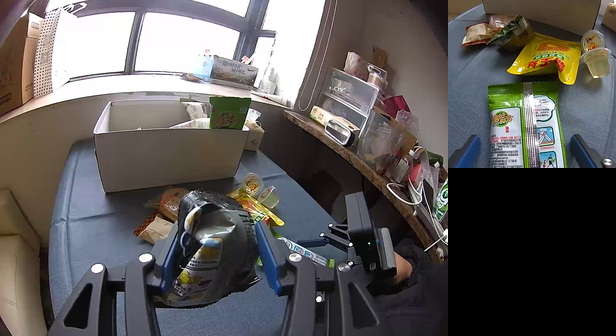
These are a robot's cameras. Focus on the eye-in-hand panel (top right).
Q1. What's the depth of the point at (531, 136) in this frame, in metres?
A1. 0.100 metres

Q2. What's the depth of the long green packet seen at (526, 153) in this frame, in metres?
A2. 0.091 metres

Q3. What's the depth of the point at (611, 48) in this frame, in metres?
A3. 0.225 metres

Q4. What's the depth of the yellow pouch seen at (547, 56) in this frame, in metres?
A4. 0.145 metres

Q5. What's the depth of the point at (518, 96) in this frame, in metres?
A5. 0.128 metres

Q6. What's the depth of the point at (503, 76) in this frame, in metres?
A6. 0.160 metres

